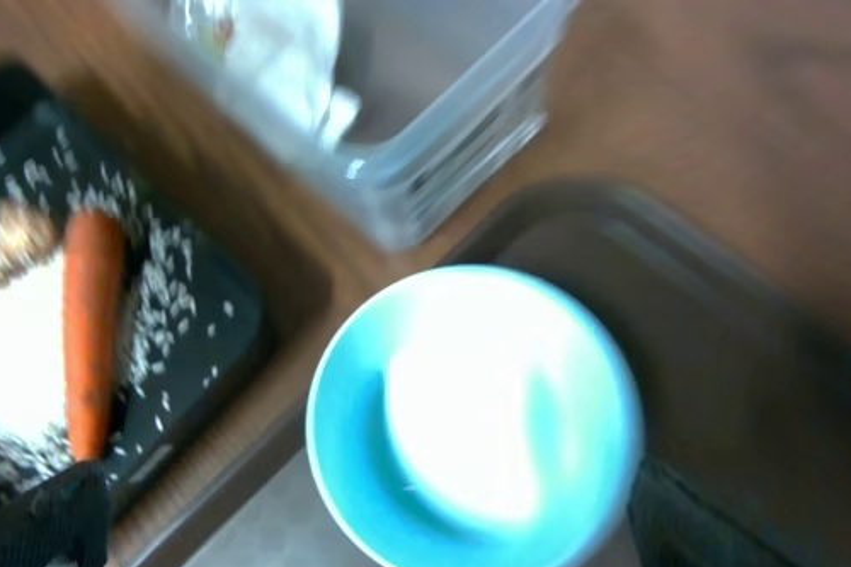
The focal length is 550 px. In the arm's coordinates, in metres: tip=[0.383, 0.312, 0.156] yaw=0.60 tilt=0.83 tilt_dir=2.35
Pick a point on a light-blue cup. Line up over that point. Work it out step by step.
Light-blue cup: pixel (465, 554)
Where the gripper would land: (439, 518)
Offset right in the image ≈ 0.010 m
Offset up in the image ≈ -0.013 m
Image right, in the arm's axes = (cos(yaw), sin(yaw)) = (cos(0.60), sin(0.60)) = (0.825, 0.565)
Image up, in the arm's axes = (-sin(yaw), cos(yaw)) = (-0.565, 0.825)
Move = offset right * image right + offset up * image up = 0.010 * (0.825, 0.565) + (-0.013) * (-0.565, 0.825) = (0.016, -0.005) m
Goal = tip + move = (0.383, 0.312) + (0.016, -0.005) = (0.399, 0.307) m
Length of the move = sqrt(0.016^2 + (-0.005)^2) = 0.017 m
Lined up already (within 0.02 m)? 0.017 < 0.02, so yes
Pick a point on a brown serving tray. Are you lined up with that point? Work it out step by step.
Brown serving tray: pixel (782, 423)
Where the gripper would land: (439, 518)
Offset right in the image ≈ 0.143 m
Offset up in the image ≈ 0.038 m
Image right, in the arm's axes = (cos(yaw), sin(yaw)) = (cos(0.60), sin(0.60)) = (0.825, 0.565)
Image up, in the arm's axes = (-sin(yaw), cos(yaw)) = (-0.565, 0.825)
Move = offset right * image right + offset up * image up = 0.143 * (0.825, 0.565) + 0.038 * (-0.565, 0.825) = (0.097, 0.112) m
Goal = tip + move = (0.383, 0.312) + (0.097, 0.112) = (0.480, 0.424) m
Length of the move = sqrt(0.097^2 + 0.112^2) = 0.148 m
Lined up (within 0.02 m)? 0.148 >= 0.02, so no
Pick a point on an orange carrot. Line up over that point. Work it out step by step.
Orange carrot: pixel (94, 230)
Where the gripper would land: (439, 518)
Offset right in the image ≈ -0.175 m
Offset up in the image ≈ 0.141 m
Image right, in the arm's axes = (cos(yaw), sin(yaw)) = (cos(0.60), sin(0.60)) = (0.825, 0.565)
Image up, in the arm's axes = (-sin(yaw), cos(yaw)) = (-0.565, 0.825)
Move = offset right * image right + offset up * image up = -0.175 * (0.825, 0.565) + 0.141 * (-0.565, 0.825) = (-0.224, 0.017) m
Goal = tip + move = (0.383, 0.312) + (-0.224, 0.017) = (0.159, 0.329) m
Length of the move = sqrt((-0.224)^2 + 0.017^2) = 0.225 m
Lined up already (within 0.02 m)? 0.225 >= 0.02, so no
